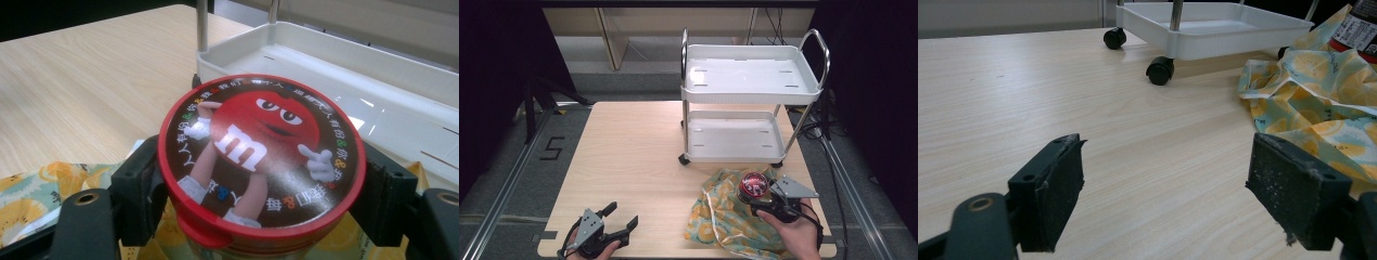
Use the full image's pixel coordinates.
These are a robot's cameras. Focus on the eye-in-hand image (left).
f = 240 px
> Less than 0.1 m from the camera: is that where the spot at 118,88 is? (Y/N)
N
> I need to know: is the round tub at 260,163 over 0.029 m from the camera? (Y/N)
Y
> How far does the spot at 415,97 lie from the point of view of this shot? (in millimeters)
It's 329 mm away.
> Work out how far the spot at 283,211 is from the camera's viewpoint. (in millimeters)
Depth: 61 mm.
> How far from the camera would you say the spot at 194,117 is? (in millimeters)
82 mm or so.
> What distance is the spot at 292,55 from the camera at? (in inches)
15.7 in.
